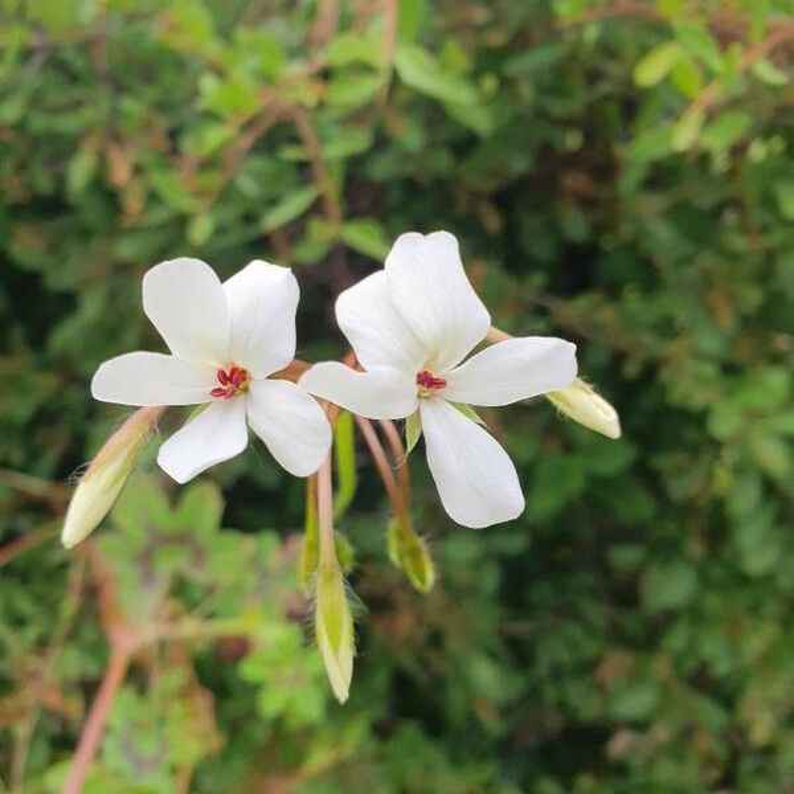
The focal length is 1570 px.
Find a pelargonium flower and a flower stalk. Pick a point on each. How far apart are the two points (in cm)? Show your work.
Pelargonium flower: at (437, 372), depth ≈ 26.2 cm
Flower stalk: at (332, 597), depth ≈ 27.6 cm
Difference in the image plane ≈ 4.3 cm
Depth difference = 27.6 - 26.2 = 1.4 cm
Total distance = √(difference in the image plane² + depth difference²) = √(4.3² + 1.4²) = 4.5 cm
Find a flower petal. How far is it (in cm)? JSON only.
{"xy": [436, 297], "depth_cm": 25.1}
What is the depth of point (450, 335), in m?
0.257
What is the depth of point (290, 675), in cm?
39.9
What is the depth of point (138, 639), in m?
0.413
